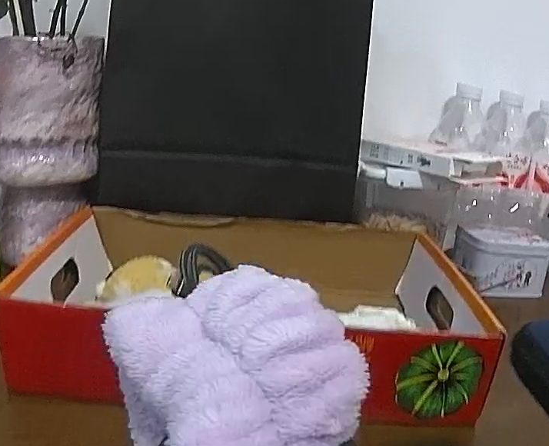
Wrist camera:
**Question:** When you look at this photo, can you tell me which of the two, the point at (93, 442) or the point at (510, 65), is positioned farther away from the camera that took it? Use a full sentence.
**Answer:** Of the point at (93, 442) and the point at (510, 65), the more distant from the viewpoint is the point at (510, 65).

**Question:** Are the camera and the point at (227, 96) separated by more than 94 cm? Write 1 for yes and 0 for no.
**Answer:** 0

**Question:** Depth estimate for the point at (288, 87), please. Report lengths in cm. Roughly is fine. Use a full sentence.
**Answer:** In this image, the depth of the point at (288, 87) is roughly 54 cm.

